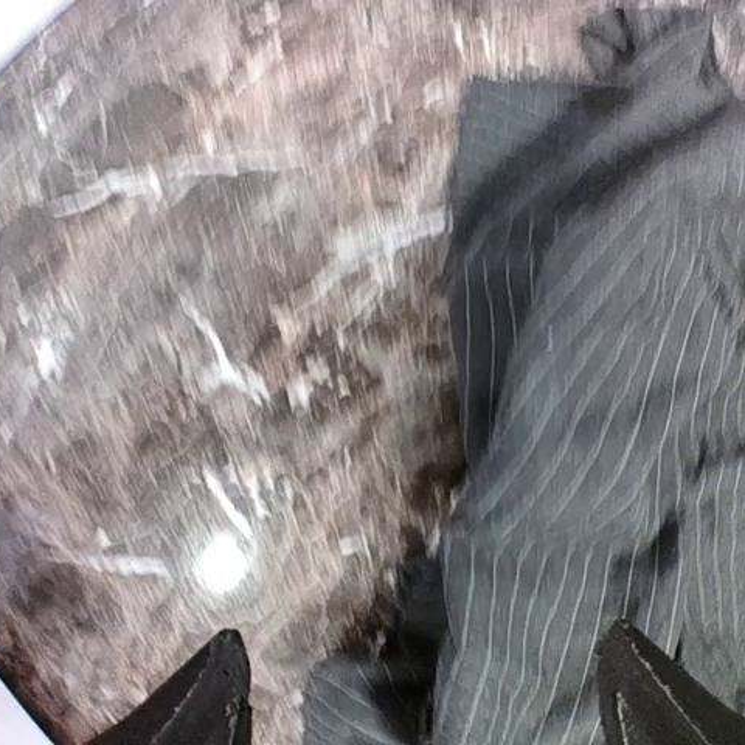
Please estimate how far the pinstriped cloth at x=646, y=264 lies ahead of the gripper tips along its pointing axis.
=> around 5.9 inches
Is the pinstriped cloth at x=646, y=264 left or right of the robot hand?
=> right
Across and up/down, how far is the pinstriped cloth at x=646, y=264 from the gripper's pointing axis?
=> right: 3.8 inches, up: 1.7 inches
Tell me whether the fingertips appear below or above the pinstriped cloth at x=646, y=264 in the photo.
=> below
